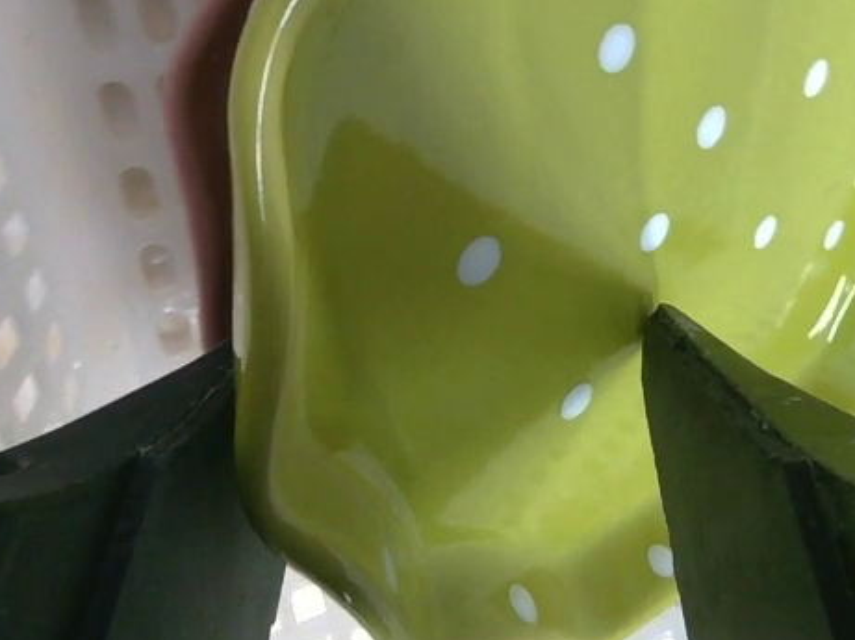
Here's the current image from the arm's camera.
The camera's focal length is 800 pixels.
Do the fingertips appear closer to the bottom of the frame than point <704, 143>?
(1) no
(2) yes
2
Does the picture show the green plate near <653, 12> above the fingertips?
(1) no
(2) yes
2
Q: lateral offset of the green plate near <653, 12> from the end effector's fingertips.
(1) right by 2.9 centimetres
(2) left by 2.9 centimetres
1
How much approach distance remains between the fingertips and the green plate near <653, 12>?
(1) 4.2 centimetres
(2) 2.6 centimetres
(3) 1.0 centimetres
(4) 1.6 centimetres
2
